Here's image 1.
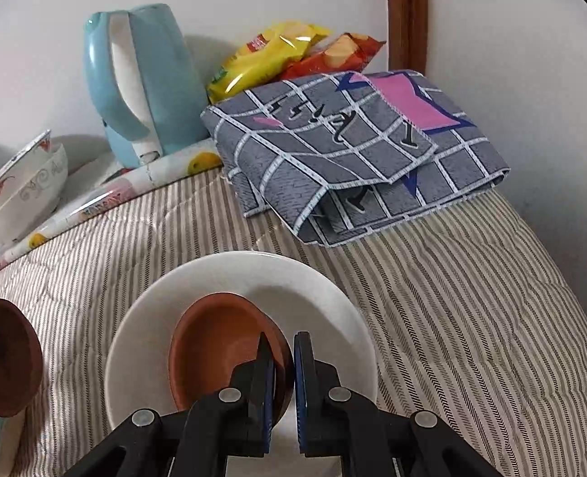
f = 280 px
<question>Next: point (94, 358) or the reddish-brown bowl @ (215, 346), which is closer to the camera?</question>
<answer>the reddish-brown bowl @ (215, 346)</answer>
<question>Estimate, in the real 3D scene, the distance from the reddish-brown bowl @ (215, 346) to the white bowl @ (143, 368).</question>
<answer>0.042 meters</answer>
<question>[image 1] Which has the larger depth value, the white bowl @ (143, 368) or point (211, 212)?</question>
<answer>point (211, 212)</answer>
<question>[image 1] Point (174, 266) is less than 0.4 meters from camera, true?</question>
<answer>yes</answer>
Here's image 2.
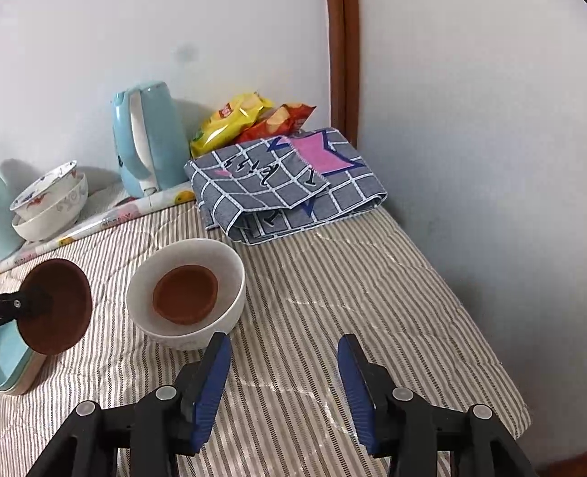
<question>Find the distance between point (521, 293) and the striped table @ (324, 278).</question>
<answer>0.295 meters</answer>
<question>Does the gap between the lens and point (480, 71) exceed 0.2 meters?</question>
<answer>yes</answer>
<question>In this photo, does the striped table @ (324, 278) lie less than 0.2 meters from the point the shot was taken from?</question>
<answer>no</answer>
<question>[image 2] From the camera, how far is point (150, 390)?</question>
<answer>0.218 meters</answer>
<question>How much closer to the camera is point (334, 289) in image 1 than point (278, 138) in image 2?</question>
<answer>0.316 meters</answer>
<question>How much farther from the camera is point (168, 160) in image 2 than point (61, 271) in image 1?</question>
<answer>0.221 meters</answer>
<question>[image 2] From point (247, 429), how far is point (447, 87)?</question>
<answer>0.509 meters</answer>
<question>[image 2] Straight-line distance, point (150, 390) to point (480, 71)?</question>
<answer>0.553 meters</answer>
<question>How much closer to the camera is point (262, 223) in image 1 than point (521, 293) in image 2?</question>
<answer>0.063 meters</answer>
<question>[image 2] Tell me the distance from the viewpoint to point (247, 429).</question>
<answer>0.197 meters</answer>
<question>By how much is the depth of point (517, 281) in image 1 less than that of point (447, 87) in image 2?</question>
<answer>0.163 meters</answer>
